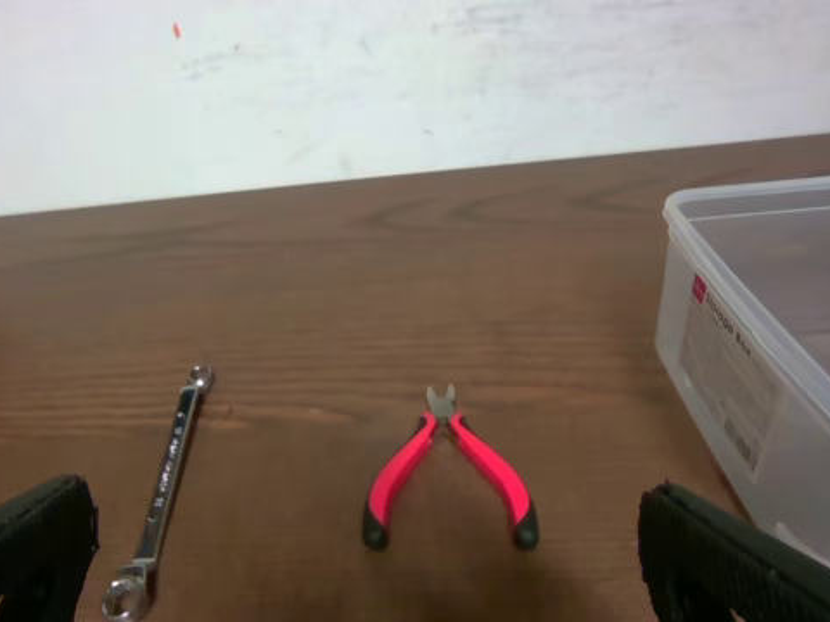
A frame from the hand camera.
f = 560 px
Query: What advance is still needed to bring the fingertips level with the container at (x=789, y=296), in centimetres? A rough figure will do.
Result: 24 centimeters along the approach axis.
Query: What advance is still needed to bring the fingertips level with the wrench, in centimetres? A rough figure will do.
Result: 10 centimeters along the approach axis.
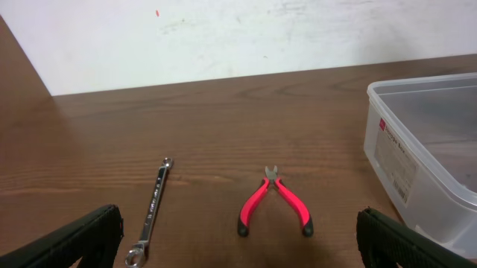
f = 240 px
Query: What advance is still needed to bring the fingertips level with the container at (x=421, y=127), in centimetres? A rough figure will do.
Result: 24 centimeters along the approach axis.
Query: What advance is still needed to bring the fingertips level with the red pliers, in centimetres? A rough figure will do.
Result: 18 centimeters along the approach axis.
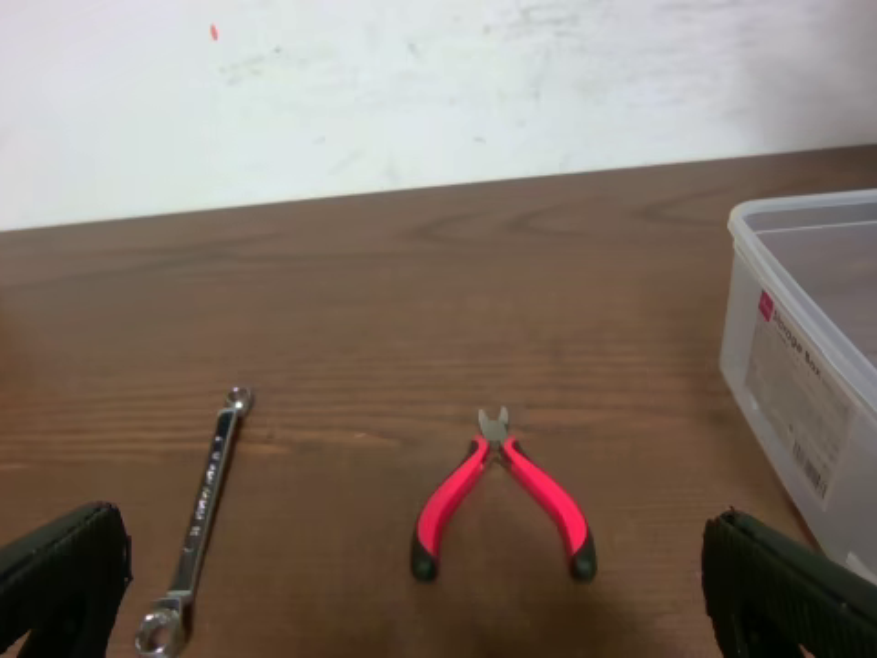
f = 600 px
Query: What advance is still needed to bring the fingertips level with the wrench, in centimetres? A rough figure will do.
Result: 10 centimeters along the approach axis.
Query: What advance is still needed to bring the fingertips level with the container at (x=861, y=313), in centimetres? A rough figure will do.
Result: 24 centimeters along the approach axis.
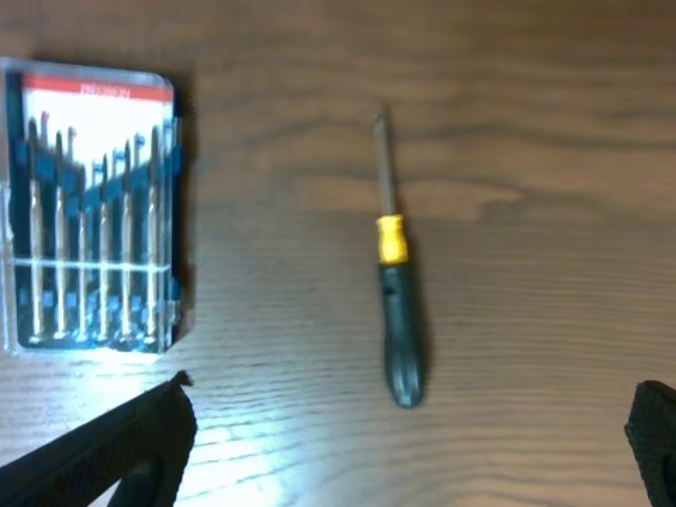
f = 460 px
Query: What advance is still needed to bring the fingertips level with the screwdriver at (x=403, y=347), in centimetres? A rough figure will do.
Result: 12 centimeters along the approach axis.
